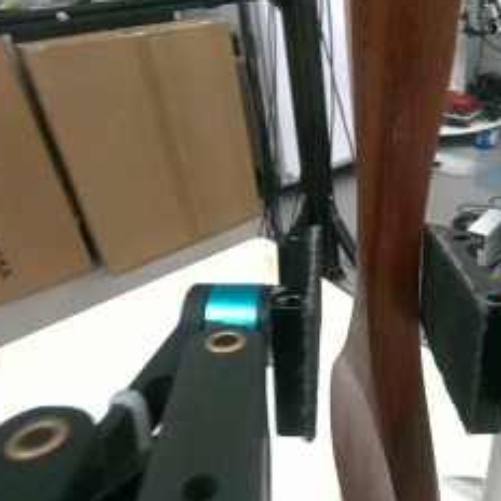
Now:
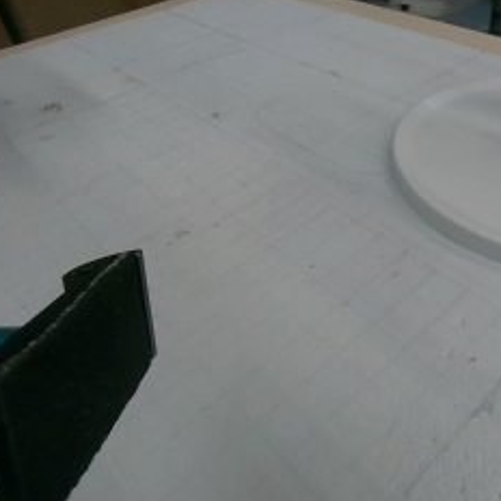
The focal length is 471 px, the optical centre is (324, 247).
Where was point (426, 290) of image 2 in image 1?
out of view
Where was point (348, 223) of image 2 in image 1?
out of view
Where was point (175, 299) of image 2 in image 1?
out of view
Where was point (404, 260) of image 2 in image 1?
out of view
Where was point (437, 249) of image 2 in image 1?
out of view
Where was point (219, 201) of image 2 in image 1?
out of view
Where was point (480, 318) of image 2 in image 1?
out of view
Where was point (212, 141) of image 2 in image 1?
out of view
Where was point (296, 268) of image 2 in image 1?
out of view
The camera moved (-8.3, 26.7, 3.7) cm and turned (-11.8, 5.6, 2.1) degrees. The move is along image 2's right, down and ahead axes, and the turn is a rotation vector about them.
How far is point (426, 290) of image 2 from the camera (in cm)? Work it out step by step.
In image 1: out of view, so can't triangulate
Depth ≈ 23.5 cm
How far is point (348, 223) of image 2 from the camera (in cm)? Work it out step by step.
In image 1: out of view, so can't triangulate
Depth ≈ 27.6 cm
